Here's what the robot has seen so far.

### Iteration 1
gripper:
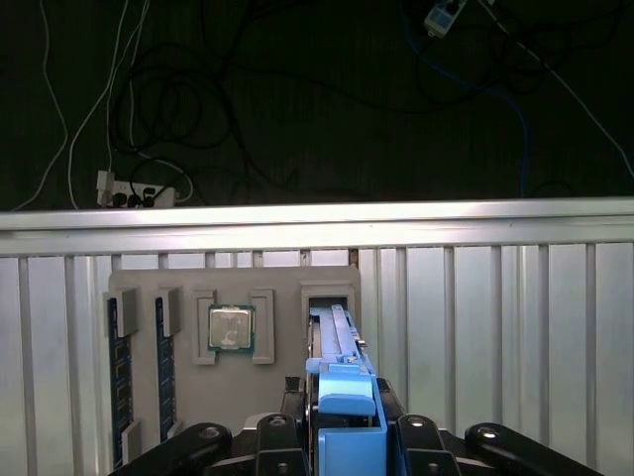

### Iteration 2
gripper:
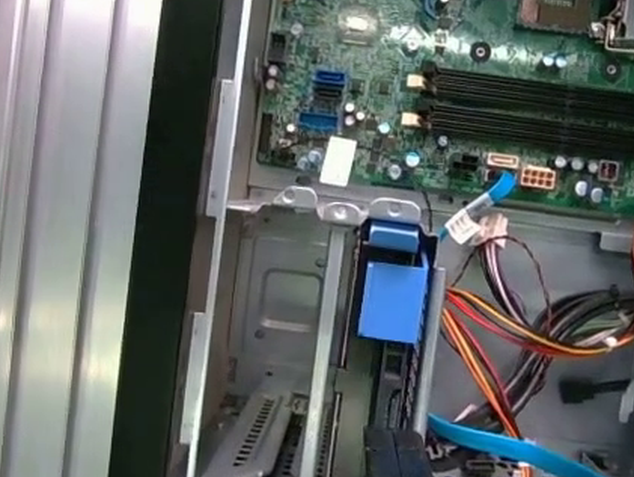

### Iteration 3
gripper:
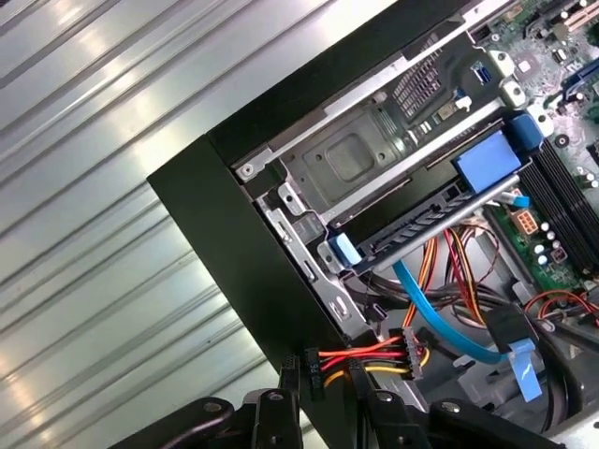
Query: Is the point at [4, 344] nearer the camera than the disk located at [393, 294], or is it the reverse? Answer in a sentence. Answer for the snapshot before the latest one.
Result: Out of the point at [4, 344] and the disk located at [393, 294], closest to the camera is the disk located at [393, 294].
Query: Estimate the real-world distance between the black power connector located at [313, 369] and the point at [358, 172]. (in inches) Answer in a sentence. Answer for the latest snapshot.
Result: The Euclidean distance from the black power connector located at [313, 369] to the point at [358, 172] measures 8.4 inches.
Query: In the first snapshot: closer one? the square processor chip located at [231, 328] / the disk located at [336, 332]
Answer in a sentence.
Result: Measured from the camera, the closer of the square processor chip located at [231, 328] and the disk located at [336, 332] is the disk.
